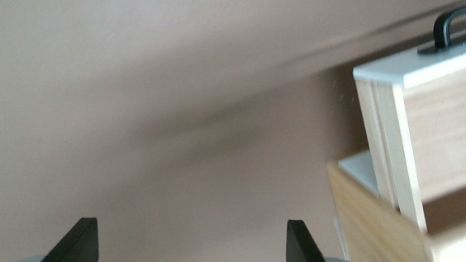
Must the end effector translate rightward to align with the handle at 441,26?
Yes.
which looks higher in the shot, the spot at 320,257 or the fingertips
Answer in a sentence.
In the shot, the fingertips appear higher than the spot at 320,257.
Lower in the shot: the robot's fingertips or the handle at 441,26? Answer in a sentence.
In the shot, the robot's fingertips appear lower than the handle at 441,26.
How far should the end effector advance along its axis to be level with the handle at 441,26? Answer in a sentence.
Measured along the approach axis, the fingertips are short of the handle at 441,26 by 21.8 centimeters.
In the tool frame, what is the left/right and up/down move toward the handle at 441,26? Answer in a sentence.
Aligning the claw with the handle at 441,26 in the gripper frame takes 27.5 centimeters to the right and 13.5 centimeters up.
